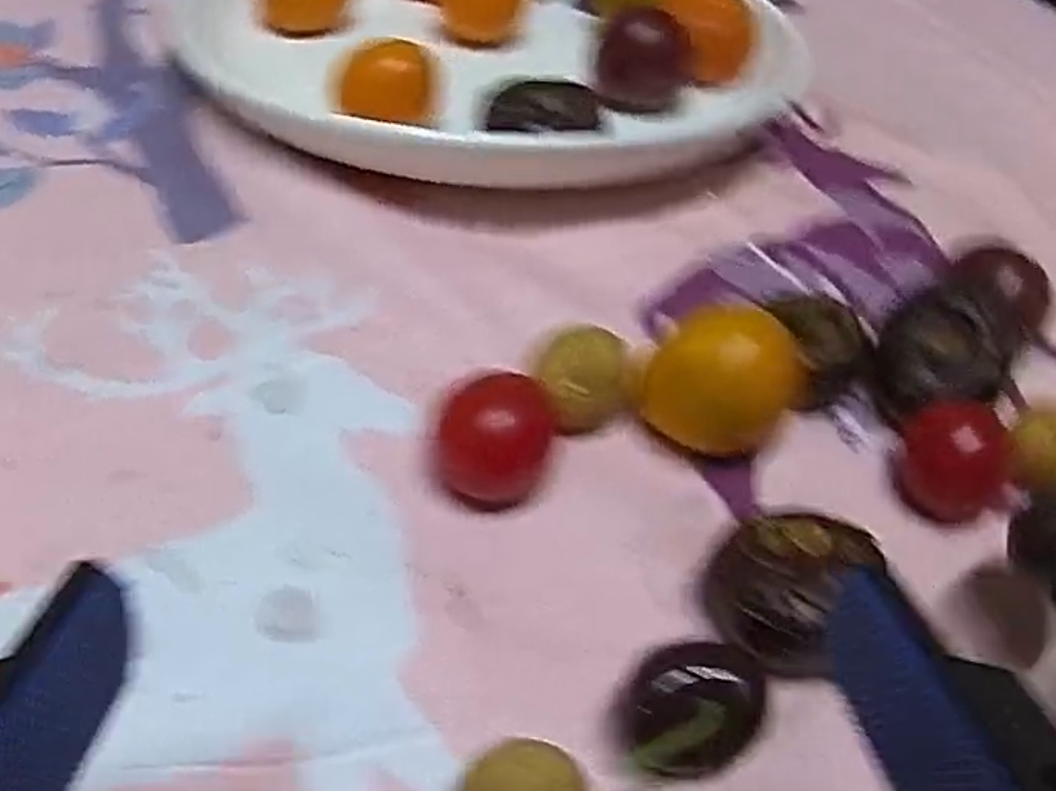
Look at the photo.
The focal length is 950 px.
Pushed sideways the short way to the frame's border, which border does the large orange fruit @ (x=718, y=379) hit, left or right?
Right.
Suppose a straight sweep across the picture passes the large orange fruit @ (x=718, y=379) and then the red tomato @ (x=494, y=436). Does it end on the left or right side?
Left.
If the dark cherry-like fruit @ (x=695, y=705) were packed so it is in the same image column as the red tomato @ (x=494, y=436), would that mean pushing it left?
Yes.
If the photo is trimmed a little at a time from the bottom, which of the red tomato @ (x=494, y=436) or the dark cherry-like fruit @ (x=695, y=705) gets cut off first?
The dark cherry-like fruit.
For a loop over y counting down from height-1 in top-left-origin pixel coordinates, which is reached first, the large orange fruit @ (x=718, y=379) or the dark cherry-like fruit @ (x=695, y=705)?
The dark cherry-like fruit.
